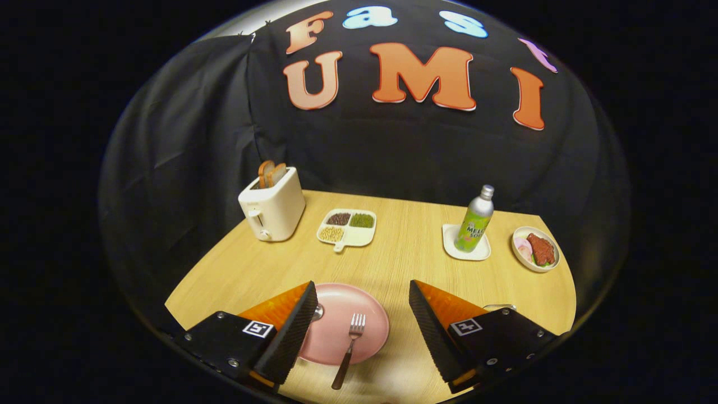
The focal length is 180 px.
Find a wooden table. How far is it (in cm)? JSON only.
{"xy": [403, 252], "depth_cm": 45.2}
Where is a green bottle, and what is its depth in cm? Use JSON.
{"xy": [476, 220], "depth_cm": 35.9}
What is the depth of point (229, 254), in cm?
42.5
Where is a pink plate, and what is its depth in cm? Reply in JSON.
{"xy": [368, 320], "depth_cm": 27.9}
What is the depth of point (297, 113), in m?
0.659
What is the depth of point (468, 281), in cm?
34.0
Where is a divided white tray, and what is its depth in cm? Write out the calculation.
Position in the image: (359, 236)
Opposite edges: (317, 230), (375, 230)
Span in pixels = 375 - 317 = 58 px
Physical span ~ 16.6 cm
Depth = focal length * physical span / span in pixels = 180 * 16.6 / 58 = 51.5 cm
